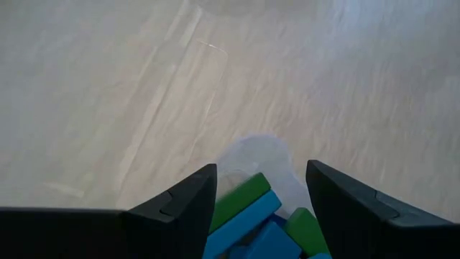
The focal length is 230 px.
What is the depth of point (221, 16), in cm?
24.1
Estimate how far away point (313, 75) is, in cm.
24.3
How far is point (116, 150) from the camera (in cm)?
18.9
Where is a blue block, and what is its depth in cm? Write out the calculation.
Pixel: (249, 218)
Edges: (233, 218), (245, 234)
Span in the image = √((245 - 233)² + (234 - 218)²) = 20 px
Actual span ≈ 1.4 cm
Depth = focal length × actual span / span in the image = 230 × 1.4 / 20 = 16.1 cm
